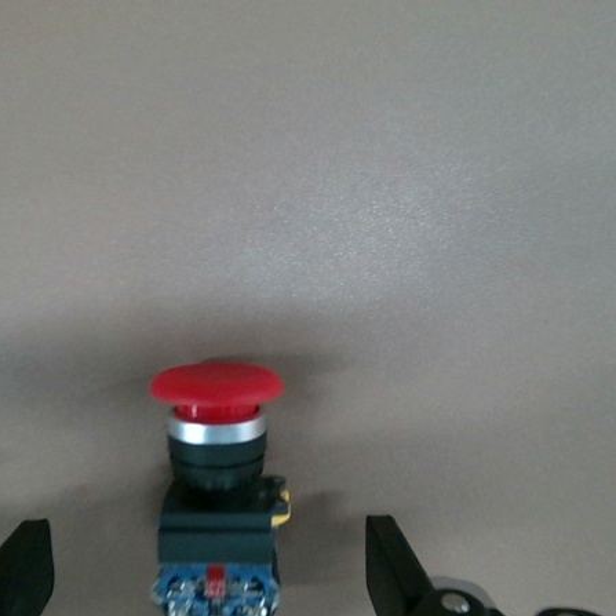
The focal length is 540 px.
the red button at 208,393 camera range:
16 cm
